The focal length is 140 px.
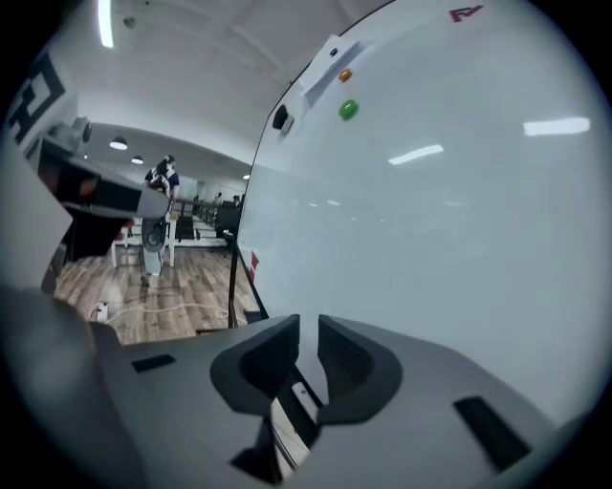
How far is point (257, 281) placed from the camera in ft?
1.328

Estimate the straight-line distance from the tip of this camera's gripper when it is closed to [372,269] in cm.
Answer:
7.1

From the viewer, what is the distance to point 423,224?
8.8 cm

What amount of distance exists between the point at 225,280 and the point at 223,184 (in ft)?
11.738

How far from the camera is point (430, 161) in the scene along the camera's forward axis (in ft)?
0.270

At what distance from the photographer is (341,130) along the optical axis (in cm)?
17.3

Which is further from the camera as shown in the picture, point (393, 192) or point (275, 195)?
point (275, 195)

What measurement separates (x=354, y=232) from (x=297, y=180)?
0.580 ft

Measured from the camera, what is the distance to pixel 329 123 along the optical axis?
20.0 centimetres

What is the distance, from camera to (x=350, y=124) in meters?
0.159

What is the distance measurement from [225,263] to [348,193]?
117.71 inches

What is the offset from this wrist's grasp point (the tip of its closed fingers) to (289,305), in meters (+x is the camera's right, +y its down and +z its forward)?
(-0.026, 0.051, 0.128)

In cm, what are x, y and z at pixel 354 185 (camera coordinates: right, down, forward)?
(5.0, -6.4, 14.7)

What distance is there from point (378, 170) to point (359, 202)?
37 mm

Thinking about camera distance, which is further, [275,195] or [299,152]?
[275,195]

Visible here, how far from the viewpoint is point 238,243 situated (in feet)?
2.723

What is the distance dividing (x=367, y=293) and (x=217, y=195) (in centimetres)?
528.3

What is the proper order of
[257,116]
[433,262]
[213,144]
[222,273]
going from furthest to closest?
[257,116] → [213,144] → [222,273] → [433,262]

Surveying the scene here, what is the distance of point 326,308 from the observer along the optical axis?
16.1cm

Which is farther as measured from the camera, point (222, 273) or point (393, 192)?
point (222, 273)

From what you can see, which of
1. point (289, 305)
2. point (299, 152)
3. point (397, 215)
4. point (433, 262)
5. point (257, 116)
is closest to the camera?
point (433, 262)

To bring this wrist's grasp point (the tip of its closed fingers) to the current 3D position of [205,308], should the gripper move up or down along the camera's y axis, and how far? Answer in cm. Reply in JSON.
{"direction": "down", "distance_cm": 66.5}

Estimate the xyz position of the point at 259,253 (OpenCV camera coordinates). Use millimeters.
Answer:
(-145, 27, 414)

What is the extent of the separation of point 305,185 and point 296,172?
0.198 feet

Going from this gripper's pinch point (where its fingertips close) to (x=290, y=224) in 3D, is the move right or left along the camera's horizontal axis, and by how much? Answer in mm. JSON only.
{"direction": "left", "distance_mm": 27}

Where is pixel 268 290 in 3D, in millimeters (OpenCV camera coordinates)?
(-95, 109, 323)

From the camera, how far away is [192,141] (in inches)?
86.85
